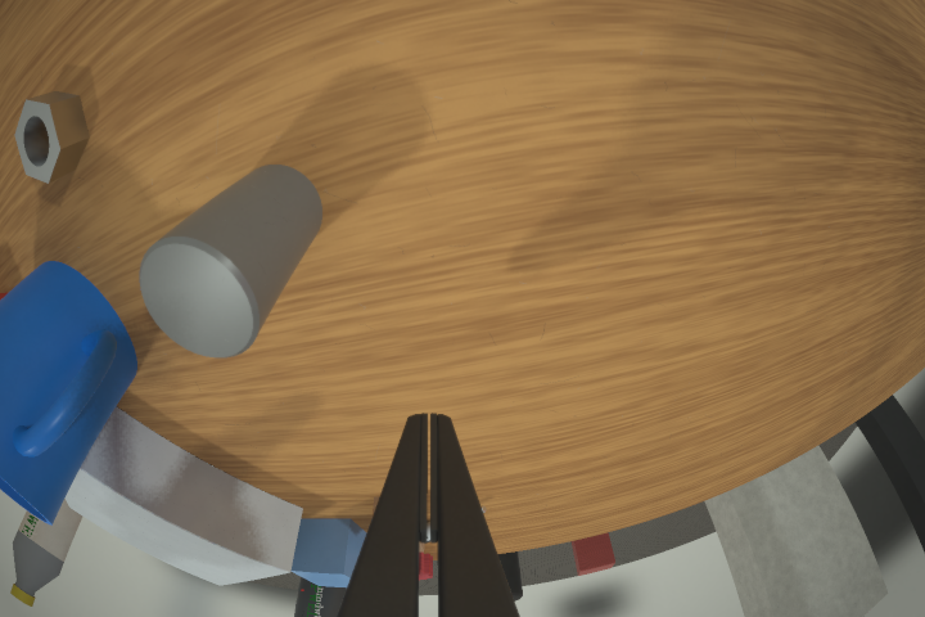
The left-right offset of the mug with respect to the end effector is 6.3 inches left.
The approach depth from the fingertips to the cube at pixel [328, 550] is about 0.9 inches.
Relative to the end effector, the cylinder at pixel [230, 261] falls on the left.
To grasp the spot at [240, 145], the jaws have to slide left.
